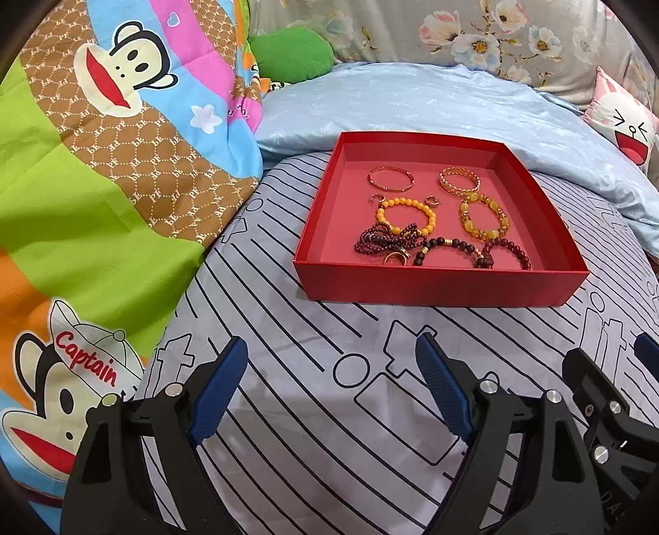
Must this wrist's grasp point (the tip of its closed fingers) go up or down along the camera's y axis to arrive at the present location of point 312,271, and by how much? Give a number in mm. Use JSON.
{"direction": "up", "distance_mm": 32}

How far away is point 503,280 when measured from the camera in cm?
14.8

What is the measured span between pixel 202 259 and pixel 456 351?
0.266 meters

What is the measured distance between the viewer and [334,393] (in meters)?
0.158

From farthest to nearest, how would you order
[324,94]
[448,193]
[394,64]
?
[394,64]
[324,94]
[448,193]

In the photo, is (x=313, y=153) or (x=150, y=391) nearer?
(x=150, y=391)

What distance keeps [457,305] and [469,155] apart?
0.240 m

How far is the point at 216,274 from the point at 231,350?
6.57 inches

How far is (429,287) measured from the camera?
167mm

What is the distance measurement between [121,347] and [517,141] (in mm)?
622

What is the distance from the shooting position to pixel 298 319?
0.200 m

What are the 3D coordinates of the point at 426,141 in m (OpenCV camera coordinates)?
(0.133, -0.173, 0.298)

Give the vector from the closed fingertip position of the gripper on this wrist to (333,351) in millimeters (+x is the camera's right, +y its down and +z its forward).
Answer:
(3, 27, 49)

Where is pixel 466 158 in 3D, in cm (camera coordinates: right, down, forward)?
(19.5, -15.5, 29.8)

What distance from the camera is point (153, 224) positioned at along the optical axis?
0.810 feet

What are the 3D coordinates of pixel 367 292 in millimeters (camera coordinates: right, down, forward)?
(28, 18, 186)

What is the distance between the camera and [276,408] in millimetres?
156

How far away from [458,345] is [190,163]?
38.3 centimetres

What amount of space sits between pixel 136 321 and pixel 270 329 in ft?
0.503

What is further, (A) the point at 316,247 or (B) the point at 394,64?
(B) the point at 394,64

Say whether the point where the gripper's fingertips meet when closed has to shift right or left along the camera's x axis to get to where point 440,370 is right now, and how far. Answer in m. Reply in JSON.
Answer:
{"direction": "right", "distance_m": 0.041}

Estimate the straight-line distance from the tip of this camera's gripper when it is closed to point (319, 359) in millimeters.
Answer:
57

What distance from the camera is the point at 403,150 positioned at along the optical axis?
0.317m

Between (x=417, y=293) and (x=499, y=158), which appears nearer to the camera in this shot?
(x=417, y=293)

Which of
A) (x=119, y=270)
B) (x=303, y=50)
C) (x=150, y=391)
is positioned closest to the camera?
(x=150, y=391)

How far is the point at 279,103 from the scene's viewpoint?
1.651 feet

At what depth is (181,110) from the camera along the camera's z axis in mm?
282
